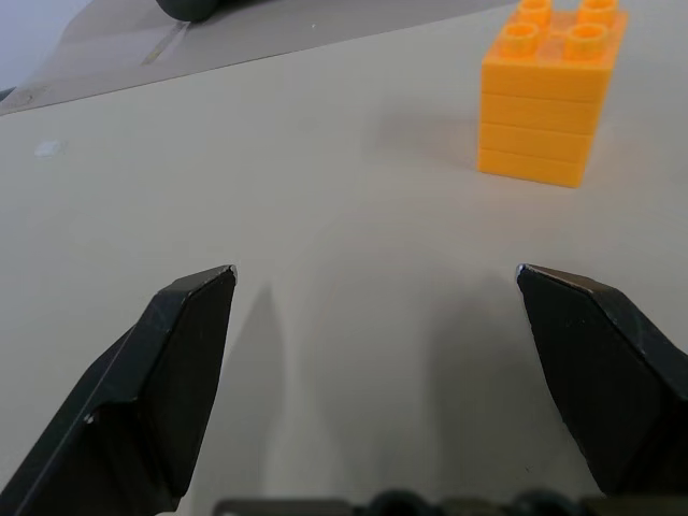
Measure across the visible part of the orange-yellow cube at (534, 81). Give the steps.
Actual span ~ 3.3 cm
Endpoints: (482, 67), (603, 101)
Span in the image = sqrt((603 - 482)**2 + (101 - 67)**2) = 126 px
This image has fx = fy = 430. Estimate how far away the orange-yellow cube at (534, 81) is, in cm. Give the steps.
Distance = focal length * actual span / span in the image = 430 * 3.3 / 126 = 11.3 cm
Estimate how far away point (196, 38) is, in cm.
28.6
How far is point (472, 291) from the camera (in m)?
0.11
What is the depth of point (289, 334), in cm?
11.6
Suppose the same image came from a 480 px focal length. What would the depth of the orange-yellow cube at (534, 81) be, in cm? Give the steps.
Distance = focal length * actual span / span in the image = 480 * 3.3 / 126 = 12.6 cm
